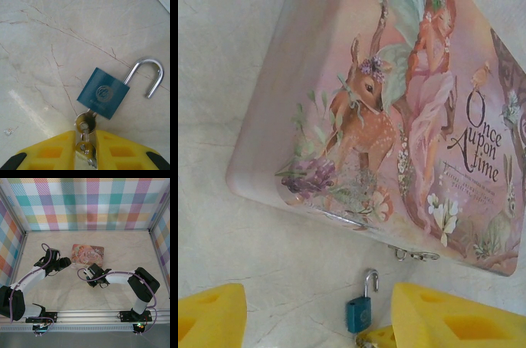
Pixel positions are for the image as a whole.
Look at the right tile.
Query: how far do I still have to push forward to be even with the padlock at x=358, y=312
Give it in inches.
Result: 4.5 inches
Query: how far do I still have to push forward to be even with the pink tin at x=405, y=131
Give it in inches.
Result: 3.7 inches
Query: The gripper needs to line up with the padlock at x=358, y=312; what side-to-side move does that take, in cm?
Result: right by 3.5 centimeters
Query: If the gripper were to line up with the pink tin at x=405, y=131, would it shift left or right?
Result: right
